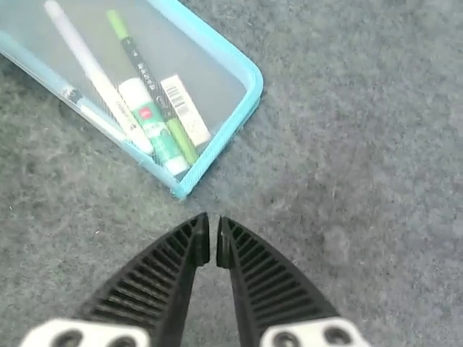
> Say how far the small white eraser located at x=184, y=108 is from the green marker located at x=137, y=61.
55 millimetres.
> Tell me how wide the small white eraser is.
17 millimetres.
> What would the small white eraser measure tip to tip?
63 millimetres.
